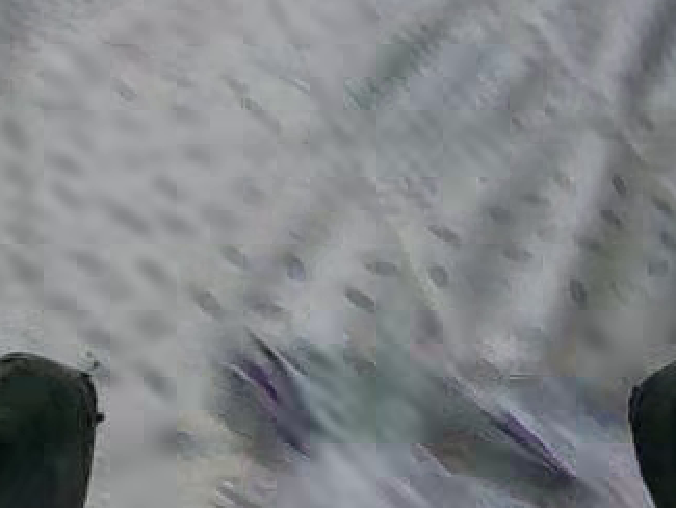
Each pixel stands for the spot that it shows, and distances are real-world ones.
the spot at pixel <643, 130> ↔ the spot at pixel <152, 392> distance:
19.2 centimetres
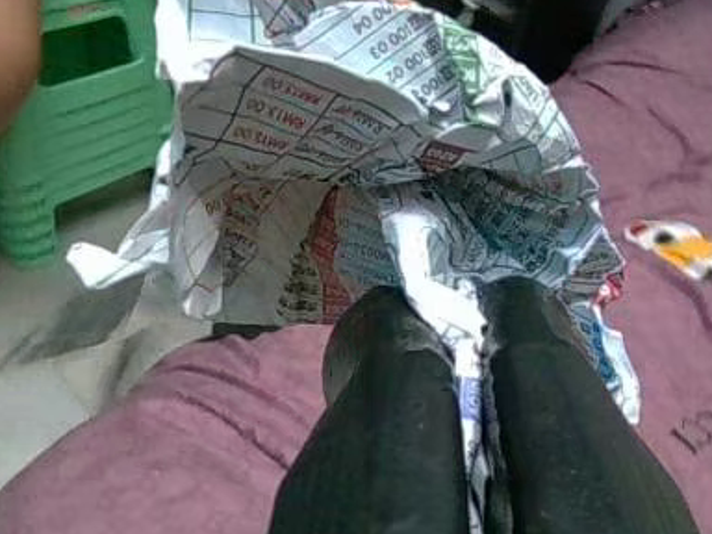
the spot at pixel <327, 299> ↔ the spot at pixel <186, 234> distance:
3.0 centimetres
